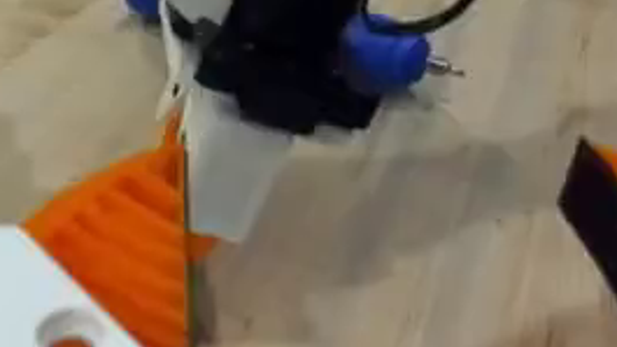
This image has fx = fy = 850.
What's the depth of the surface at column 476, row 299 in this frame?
I'd estimate 42.3 centimetres.
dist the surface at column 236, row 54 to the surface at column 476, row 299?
I'd say 20.5 centimetres.
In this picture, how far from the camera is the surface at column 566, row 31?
About 67.1 centimetres.
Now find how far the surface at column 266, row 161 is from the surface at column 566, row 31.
roughly 43.7 centimetres
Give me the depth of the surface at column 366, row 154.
About 49.8 centimetres.
